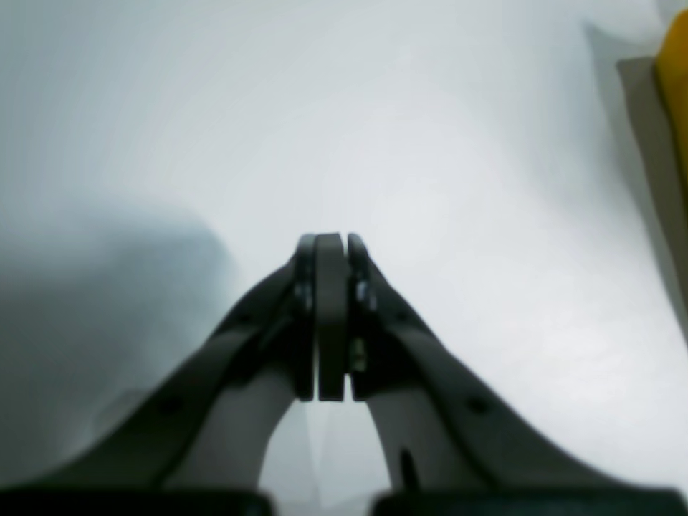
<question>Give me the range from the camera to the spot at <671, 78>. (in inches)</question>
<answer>Its depth is about 7.0 inches.</answer>
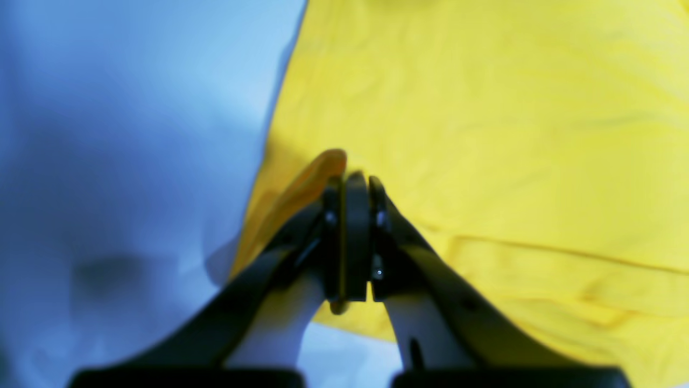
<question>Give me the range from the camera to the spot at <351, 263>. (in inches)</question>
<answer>Its depth is about 3.7 inches.</answer>
